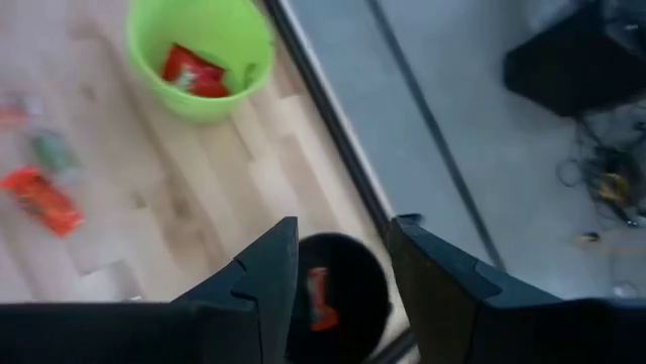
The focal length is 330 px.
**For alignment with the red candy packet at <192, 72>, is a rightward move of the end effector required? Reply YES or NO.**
NO.

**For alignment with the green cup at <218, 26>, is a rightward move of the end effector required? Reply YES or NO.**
NO.

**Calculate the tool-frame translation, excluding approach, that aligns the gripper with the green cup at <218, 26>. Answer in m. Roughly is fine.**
0.14 m left; 0.09 m up.

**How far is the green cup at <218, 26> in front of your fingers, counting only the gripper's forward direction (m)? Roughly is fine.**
0.36 m.

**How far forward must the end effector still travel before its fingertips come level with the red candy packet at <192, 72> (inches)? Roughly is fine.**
12 in.

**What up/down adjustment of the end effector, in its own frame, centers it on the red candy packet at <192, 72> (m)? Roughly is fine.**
0.04 m up.

